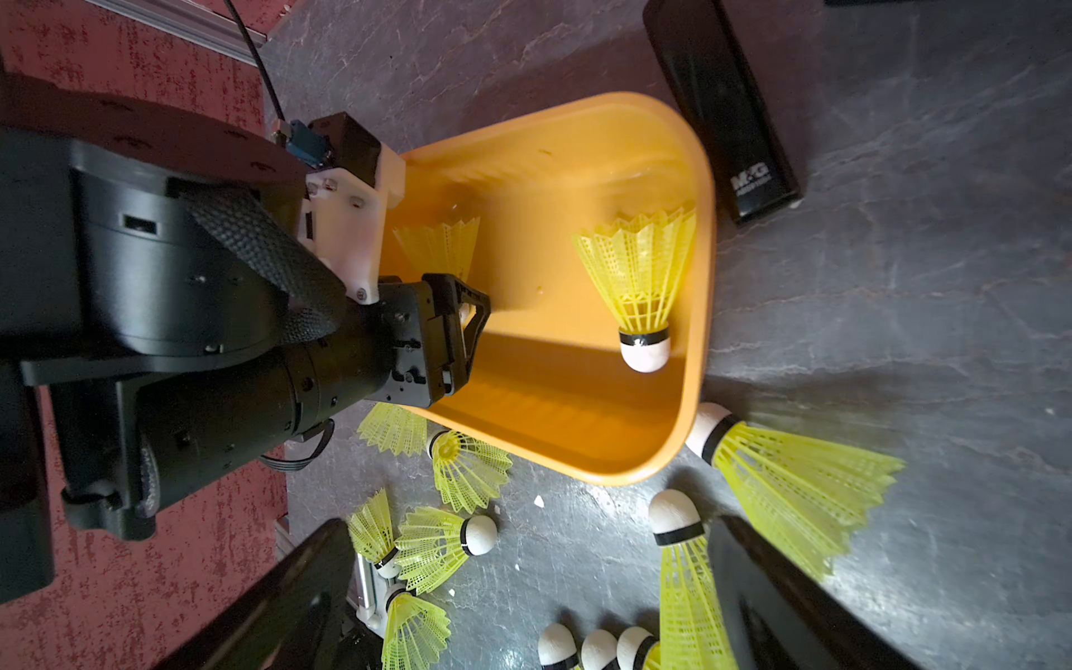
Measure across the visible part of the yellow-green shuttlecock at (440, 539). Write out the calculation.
Physical size ≈ 5.9 cm
Edge pixels: (418, 508), (459, 567)
Apparent size = sqrt((459 - 418)^2 + (567 - 508)^2) = 72 px
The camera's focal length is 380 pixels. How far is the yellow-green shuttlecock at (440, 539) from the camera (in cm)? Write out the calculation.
Depth = focal length * physical size / apparent size = 380 * 5.9 / 72 = 31.1 cm
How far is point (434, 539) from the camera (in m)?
0.311
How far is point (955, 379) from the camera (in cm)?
14.9
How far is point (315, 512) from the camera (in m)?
0.548
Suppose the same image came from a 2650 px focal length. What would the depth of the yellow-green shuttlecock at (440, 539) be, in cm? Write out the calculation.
Depth = focal length * physical size / apparent size = 2650 * 5.9 / 72 = 217.2 cm
